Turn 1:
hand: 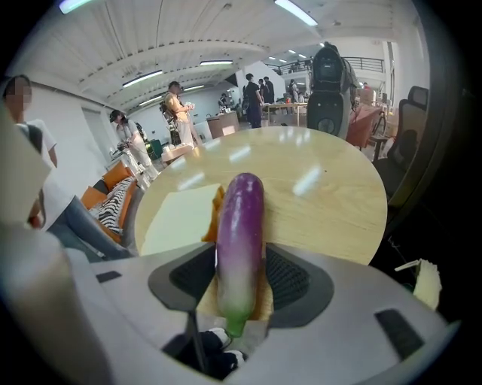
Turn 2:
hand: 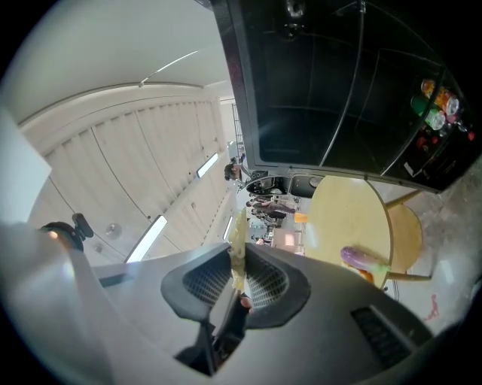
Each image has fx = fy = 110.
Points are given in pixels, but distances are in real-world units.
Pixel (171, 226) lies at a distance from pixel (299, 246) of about 302 centimetres.
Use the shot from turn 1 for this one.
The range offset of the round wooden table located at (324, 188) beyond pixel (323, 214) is 3 centimetres.
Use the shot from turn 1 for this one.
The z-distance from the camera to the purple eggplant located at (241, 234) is 10 centimetres.
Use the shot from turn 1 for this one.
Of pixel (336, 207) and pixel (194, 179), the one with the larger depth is pixel (194, 179).
